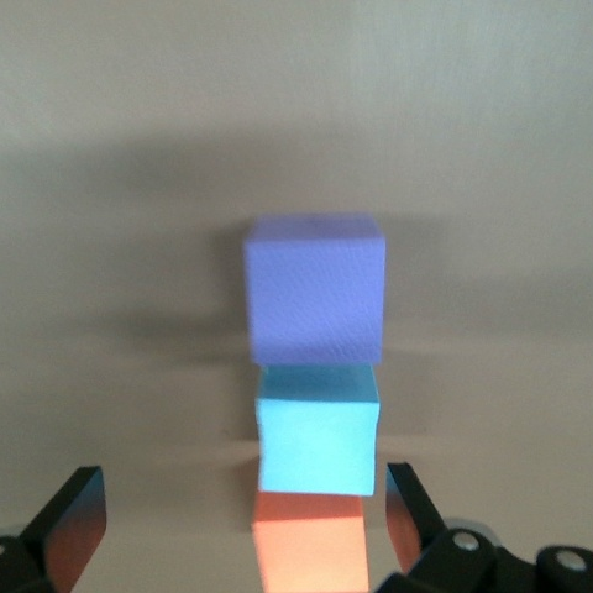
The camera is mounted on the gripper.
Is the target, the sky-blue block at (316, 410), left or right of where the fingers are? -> Right, that's it.
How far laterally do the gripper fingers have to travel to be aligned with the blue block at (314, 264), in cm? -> Something like 2.8cm right.
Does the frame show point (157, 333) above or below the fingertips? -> In the frame, point (157, 333) is above the fingertips.
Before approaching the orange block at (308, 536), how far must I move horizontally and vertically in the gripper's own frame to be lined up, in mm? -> You'd move 30mm right and 93mm down.
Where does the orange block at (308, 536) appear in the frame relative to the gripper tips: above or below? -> The orange block at (308, 536) appears below the gripper tips in the frame.
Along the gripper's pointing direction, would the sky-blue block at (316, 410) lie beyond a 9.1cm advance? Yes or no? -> no
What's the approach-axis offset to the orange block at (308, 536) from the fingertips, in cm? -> Still 10.5cm.
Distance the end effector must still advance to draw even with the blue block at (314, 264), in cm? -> 6.3cm ahead.
